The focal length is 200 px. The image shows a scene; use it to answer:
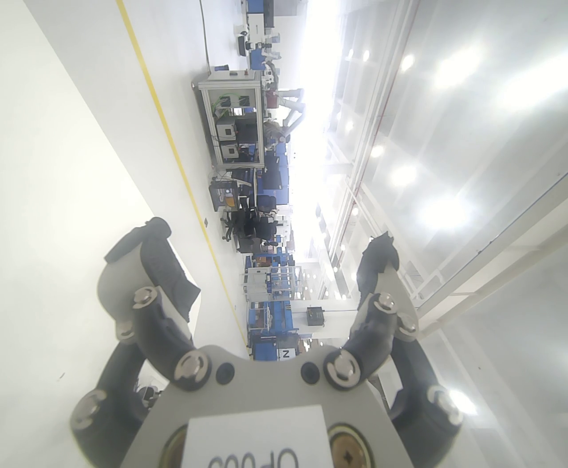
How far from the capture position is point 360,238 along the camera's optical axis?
6605 millimetres

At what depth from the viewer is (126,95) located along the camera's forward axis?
1477 millimetres

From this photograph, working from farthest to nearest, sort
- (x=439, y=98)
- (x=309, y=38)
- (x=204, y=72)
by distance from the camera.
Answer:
(x=309, y=38) > (x=439, y=98) > (x=204, y=72)

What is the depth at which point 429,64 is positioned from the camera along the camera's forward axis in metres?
3.943

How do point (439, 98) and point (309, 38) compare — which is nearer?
point (439, 98)

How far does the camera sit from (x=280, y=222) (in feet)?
17.384

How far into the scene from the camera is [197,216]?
2.720m

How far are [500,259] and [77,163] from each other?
5.482 metres

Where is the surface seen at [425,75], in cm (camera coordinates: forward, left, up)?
(405.0, -311.4, 321.6)

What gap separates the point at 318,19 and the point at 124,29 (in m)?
4.997

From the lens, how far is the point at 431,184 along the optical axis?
4.265 meters

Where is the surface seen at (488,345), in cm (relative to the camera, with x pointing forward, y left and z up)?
(380.5, -414.7, -217.3)

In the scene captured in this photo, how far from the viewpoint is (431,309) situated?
15.223 feet

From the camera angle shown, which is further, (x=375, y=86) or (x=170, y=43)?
(x=375, y=86)

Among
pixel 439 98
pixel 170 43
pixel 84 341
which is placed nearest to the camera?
pixel 84 341

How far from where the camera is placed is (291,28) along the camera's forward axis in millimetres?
4424

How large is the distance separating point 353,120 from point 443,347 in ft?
20.653

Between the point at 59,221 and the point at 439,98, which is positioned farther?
the point at 439,98

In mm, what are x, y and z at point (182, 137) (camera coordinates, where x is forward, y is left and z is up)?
(2315, 1065, 1117)

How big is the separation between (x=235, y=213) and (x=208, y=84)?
7.081ft

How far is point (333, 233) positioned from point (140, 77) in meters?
6.650

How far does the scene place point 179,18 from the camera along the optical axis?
7.591 feet

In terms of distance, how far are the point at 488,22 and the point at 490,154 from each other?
76.97 inches
